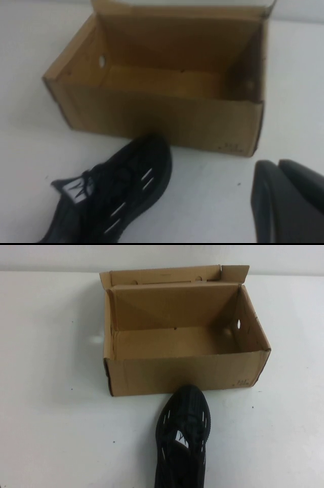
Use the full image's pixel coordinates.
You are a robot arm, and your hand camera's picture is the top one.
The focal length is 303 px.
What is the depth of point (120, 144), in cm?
52.2
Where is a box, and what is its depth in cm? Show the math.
Position in the image: (162, 116)
Opposite edges: (59, 56), (264, 78)
Span in pixels = √((264 - 59)² + (78 - 56)²) = 206 px
True span ≈ 33.2 cm
Distance = focal length · true span / span in pixels = 303 · 33.2 / 206 = 48.8 cm
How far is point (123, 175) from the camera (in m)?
0.439
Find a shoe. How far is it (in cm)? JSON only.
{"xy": [112, 198], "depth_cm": 41.8}
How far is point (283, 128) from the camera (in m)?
0.513
